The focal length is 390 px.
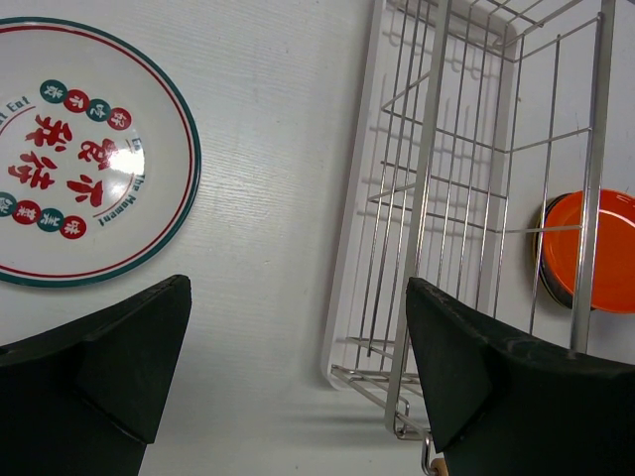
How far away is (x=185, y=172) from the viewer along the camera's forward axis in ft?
1.086

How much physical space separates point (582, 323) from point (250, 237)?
0.958 feet

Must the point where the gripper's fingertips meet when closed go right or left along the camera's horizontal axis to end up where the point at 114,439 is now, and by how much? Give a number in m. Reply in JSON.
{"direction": "left", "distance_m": 0.042}

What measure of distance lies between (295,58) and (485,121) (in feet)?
0.804

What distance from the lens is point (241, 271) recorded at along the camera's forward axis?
0.360 metres

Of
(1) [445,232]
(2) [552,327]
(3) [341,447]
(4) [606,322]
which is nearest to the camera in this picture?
(3) [341,447]

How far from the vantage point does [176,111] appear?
32.6 centimetres

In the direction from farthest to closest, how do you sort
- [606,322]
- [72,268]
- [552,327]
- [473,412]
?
[606,322], [552,327], [72,268], [473,412]

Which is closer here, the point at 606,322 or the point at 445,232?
the point at 445,232

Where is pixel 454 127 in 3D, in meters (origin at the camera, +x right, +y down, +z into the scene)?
(0.161, -0.127, 0.430)

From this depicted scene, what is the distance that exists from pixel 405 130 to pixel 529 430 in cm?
38.4

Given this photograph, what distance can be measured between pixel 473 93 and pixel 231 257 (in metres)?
0.338

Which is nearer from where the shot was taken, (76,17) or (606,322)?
(76,17)

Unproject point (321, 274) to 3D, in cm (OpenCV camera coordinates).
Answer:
(1.2, 3.2, 38.8)

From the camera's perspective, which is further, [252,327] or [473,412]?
[252,327]

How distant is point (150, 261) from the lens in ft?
1.091

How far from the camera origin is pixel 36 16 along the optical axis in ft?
1.011

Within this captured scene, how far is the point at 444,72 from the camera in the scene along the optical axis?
438mm

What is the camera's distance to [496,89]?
0.480 metres

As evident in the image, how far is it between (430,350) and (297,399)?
287 millimetres

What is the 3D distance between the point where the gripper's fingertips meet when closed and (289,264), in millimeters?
228

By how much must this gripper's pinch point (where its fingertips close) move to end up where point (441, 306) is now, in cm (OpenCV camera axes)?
(4.2, 0.1, -4.1)

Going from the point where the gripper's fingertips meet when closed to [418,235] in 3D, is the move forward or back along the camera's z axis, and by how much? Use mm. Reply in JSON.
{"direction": "forward", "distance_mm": 116}

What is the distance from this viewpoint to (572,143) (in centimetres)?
52.5

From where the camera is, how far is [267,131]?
374 millimetres

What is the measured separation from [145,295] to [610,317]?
0.637 m

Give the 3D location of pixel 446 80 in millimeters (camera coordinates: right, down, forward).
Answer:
(156, -183, 439)
